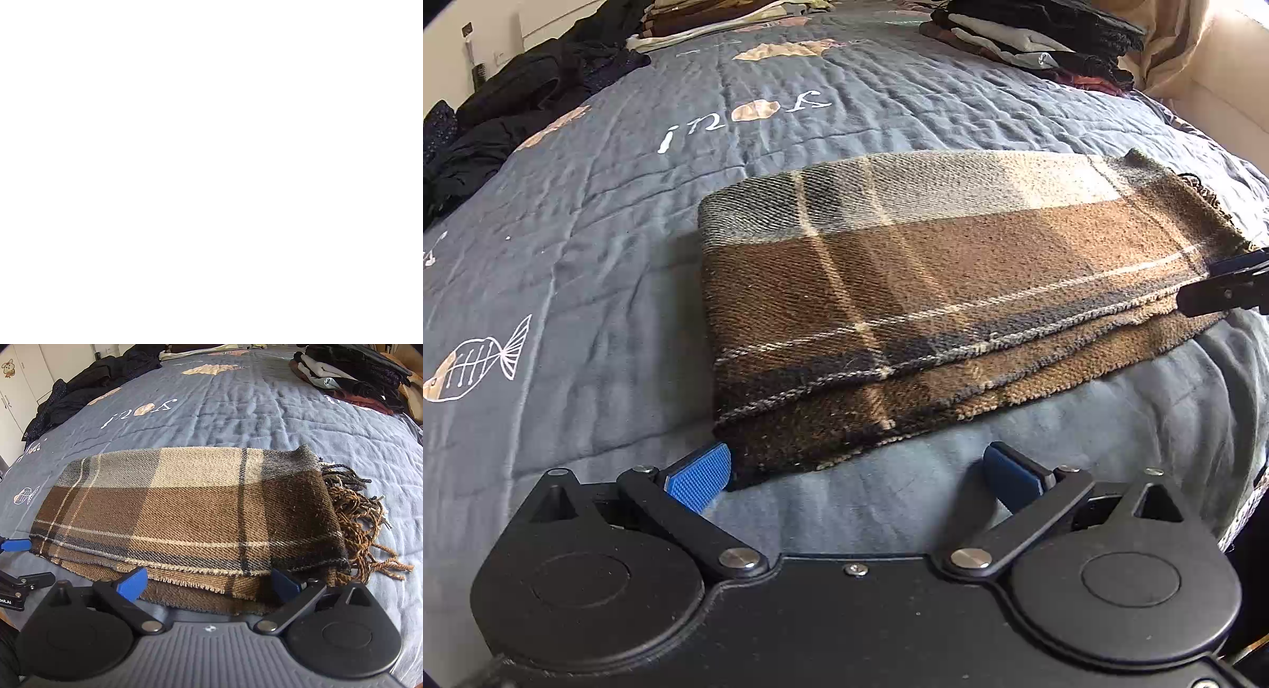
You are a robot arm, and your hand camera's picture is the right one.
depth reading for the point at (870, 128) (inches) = 13.5
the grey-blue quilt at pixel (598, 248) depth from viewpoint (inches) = 9.8
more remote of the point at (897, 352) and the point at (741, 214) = point at (741, 214)
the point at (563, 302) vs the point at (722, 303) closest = point at (722, 303)
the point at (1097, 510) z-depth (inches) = 3.2
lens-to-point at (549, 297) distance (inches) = 8.7
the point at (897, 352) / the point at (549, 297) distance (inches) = 9.9
